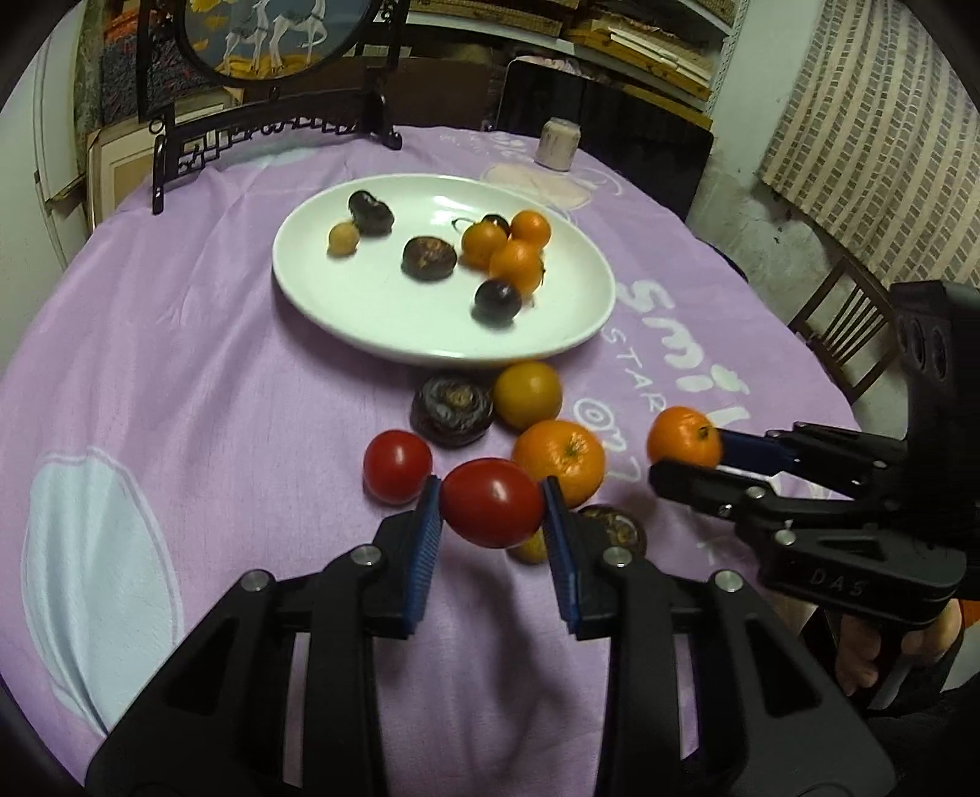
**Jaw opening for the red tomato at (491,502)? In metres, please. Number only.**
0.030

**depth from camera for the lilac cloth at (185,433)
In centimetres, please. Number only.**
14.2

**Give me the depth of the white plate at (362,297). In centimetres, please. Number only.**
23.4

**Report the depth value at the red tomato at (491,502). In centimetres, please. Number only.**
10.2

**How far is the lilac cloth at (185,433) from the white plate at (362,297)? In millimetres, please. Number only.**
141

